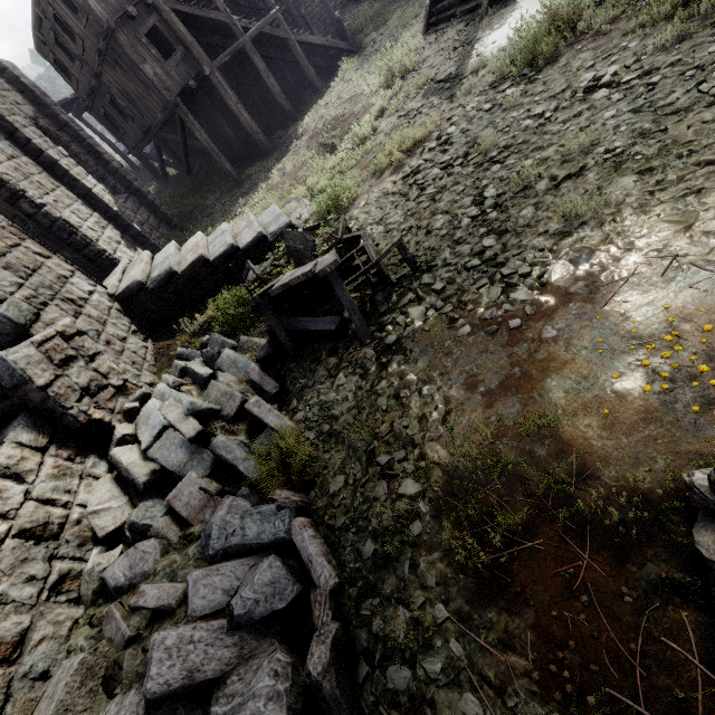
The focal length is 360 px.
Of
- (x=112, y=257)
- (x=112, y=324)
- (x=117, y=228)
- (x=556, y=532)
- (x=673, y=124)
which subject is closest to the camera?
(x=556, y=532)

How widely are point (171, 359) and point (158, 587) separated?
5.50 m

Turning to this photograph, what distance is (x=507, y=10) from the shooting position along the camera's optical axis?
974 centimetres

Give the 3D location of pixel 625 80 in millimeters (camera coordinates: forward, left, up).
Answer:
(4988, -3733, 3858)

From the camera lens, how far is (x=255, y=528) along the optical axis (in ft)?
12.0

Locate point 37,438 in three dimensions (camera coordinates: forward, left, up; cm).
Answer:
(464, 415, -105)

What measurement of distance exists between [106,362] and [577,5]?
10.8 m

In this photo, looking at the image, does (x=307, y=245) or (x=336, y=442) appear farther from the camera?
(x=307, y=245)

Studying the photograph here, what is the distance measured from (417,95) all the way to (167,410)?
406 inches

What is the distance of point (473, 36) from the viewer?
10109 millimetres

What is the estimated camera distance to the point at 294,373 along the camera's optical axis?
17.3 ft

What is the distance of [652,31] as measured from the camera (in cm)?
537

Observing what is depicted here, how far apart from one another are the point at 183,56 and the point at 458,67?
1273 cm

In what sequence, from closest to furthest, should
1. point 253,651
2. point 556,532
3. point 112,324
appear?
point 556,532, point 253,651, point 112,324

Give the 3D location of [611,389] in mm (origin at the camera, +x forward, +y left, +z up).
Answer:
(2867, -2038, -255)

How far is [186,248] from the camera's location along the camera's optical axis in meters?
10.0

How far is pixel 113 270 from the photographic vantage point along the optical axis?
9.84 metres

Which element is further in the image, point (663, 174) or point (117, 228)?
point (117, 228)

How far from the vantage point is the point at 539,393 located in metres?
3.18

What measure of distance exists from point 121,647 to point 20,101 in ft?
56.9

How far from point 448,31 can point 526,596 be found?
51.8ft

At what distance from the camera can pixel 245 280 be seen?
24.3ft

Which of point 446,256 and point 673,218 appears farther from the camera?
point 446,256
